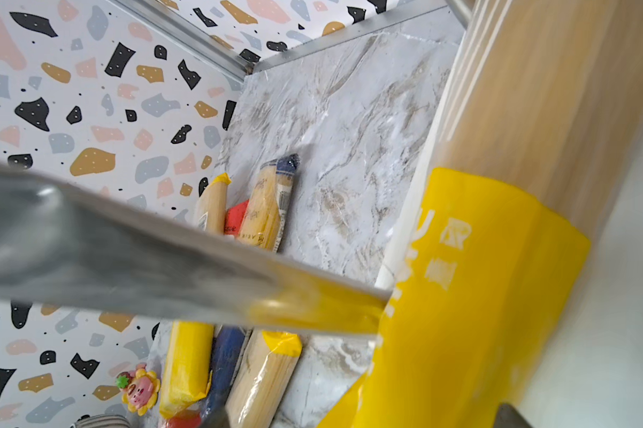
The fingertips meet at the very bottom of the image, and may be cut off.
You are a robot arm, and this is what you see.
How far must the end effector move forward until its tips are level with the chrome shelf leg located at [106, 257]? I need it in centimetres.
About 2 centimetres along the axis.
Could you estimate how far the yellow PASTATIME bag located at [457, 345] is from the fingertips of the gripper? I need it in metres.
Around 0.04 metres, I'd say.
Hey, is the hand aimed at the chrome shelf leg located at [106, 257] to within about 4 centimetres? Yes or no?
no
